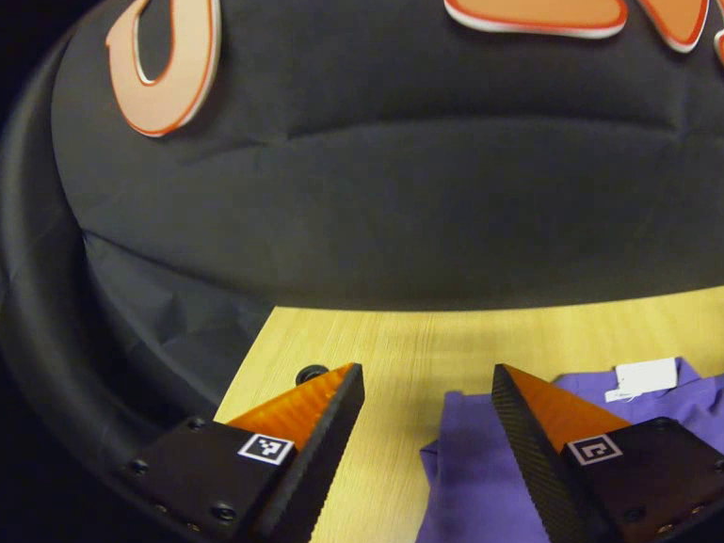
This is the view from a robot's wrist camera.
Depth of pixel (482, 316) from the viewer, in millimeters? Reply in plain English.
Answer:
It's roughly 400 millimetres from the lens.
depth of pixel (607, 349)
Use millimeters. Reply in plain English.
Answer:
The camera is 282 millimetres from pixel (607, 349).
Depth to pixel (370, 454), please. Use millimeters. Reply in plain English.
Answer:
The camera is 296 millimetres from pixel (370, 454).
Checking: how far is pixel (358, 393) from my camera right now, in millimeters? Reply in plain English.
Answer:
Maybe 145 millimetres.
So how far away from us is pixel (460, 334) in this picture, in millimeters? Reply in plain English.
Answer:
Looks like 392 millimetres.
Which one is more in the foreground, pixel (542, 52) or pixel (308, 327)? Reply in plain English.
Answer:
Going with pixel (542, 52).
